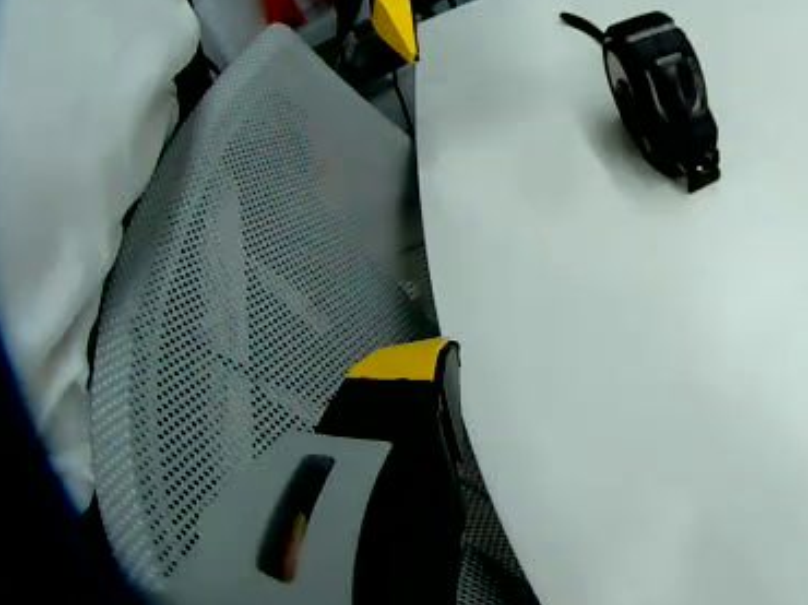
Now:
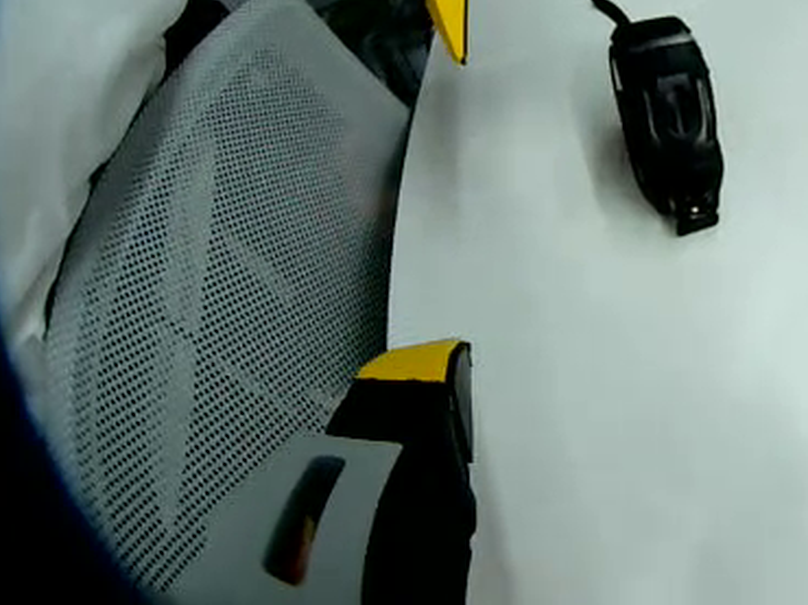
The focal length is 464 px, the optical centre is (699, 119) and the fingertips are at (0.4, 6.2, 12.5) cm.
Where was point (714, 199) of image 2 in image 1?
[714, 157]
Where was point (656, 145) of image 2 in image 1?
[661, 116]
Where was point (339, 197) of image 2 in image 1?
[362, 227]
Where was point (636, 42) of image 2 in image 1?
[631, 33]
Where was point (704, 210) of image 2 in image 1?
[707, 167]
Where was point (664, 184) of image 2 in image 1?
[670, 152]
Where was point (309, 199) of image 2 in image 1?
[334, 231]
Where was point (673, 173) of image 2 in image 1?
[677, 141]
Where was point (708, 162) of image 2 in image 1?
[704, 128]
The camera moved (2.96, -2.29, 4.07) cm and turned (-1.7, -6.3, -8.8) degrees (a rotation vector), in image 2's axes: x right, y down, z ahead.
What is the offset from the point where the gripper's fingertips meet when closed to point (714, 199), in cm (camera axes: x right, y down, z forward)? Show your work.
Same point in image 1: (714, 157)
Lens distortion: small
Corrected for the turn = (714, 157) rotated by (1.7, 6.3, 8.8) degrees = (760, 149)
Disparity in y = 149 − 199 = -50 px
Pixels from centre = 149 − 119 = 30 px
Depth = (focal length × move down − pixels from centre × move ahead) / disparity = (464 × (-2.29) − 30 × 4.07) / (-50) = (-1062.56 − 122.1) / (-50) = -1184.66 / (-50) = 23.7 cm
Right of the camera = (x − centre x) × depth / focal length = (714 − 699) × 23.7 / 464 = 0.8 cm
Down from the camera = (y − centre y) × depth / focal length = (199 − 119) × 23.7 / 464 = 4.1 cm
From the fingertips = (right, down, depth) − fingertips = (0.8, 4.1, 23.7) − (0.4, 6.2, 12.5) = (0.4, -2.1, 11.2) cm
Would the fingertips close on that exact spot? no
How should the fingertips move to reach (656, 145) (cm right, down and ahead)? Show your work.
Same point in image 1: (661, 116)
Lens distortion: small
Corrected for the turn = (661, 116) rotated by (1.7, 6.3, 8.8) degrees = (714, 100)
Disparity in x = 714 − 656 = 58 px
Pixels from centre = 714 − 699 = 15 px
Depth = (focal length × move right − pixels from centre × move ahead) / disparity = (464 × 2.96 − 15 × 4.07) / 58 = (1373.44 − 61.05) / 58 = 1312.39 / 58 = 22.6 cm
Right of the camera = (x − centre x) × depth / focal length = (656 − 699) × 22.6 / 464 = -2.1 cm
Down from the camera = (y − centre y) × depth / focal length = (145 − 119) × 22.6 / 464 = 1.3 cm
From the fingertips = (right, down, depth) − fingertips = (-2.1, 1.3, 22.6) − (0.4, 6.2, 12.5) = (-2.5, -4.9, 10.1) cm
Would the fingertips close on that exact spot? no
